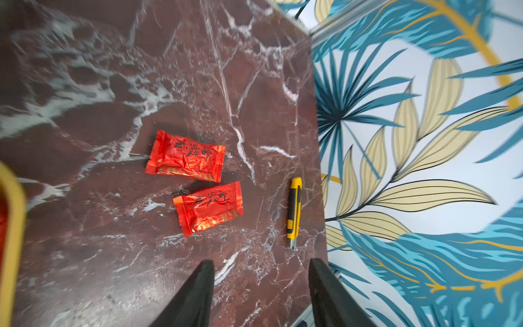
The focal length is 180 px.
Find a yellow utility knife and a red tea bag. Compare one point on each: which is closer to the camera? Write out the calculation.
Yellow utility knife: at (297, 185), depth ≈ 44.0 cm
Red tea bag: at (180, 156), depth ≈ 24.2 cm
Comparison: 24.2 < 44.0
Answer: red tea bag
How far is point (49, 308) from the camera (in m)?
0.176
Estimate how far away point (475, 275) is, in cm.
38.5
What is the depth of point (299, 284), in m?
0.451
